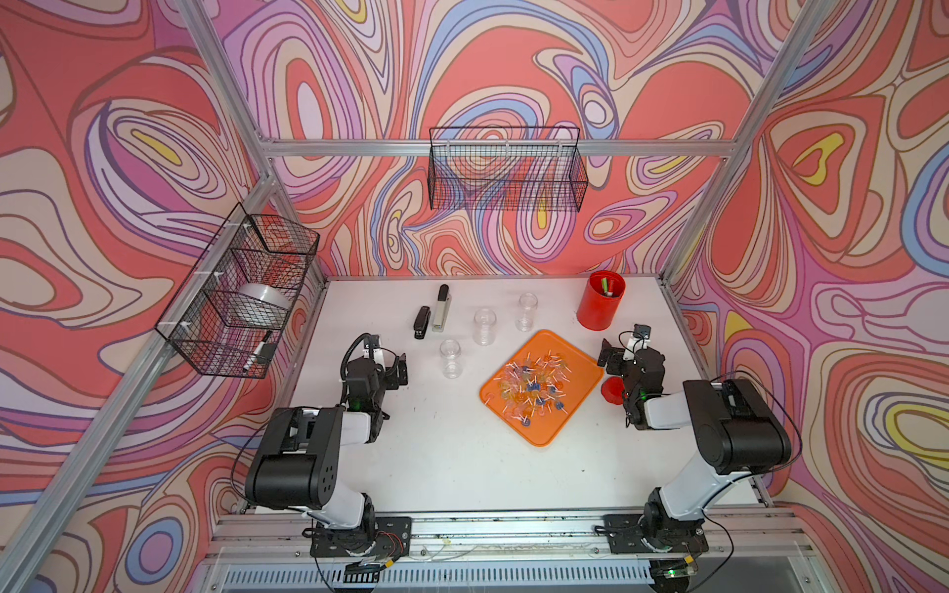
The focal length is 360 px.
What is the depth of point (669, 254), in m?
1.214
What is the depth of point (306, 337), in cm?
111.3
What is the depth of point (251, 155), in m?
0.895
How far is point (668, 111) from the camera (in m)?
0.874
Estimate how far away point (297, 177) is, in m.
0.978
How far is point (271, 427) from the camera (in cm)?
48.9
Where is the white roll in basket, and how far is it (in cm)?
(252, 303), 71.1 cm
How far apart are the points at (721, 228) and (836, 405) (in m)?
0.538
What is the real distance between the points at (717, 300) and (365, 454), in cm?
101.5
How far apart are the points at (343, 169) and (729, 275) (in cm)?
106.5
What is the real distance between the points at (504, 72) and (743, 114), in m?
0.580
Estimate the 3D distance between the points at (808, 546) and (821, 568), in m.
0.037
